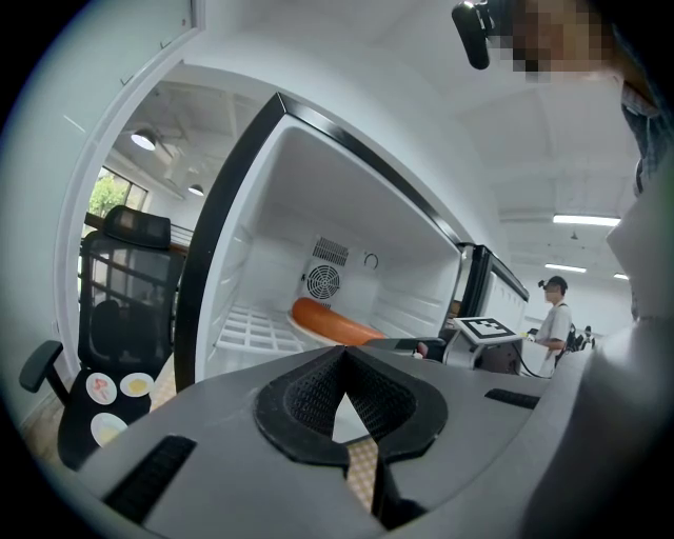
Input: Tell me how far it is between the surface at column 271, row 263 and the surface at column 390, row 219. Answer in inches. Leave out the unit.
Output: 9.5
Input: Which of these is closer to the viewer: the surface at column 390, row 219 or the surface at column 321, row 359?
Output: surface at column 321, row 359
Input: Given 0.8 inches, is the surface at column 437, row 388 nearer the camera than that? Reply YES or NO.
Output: NO
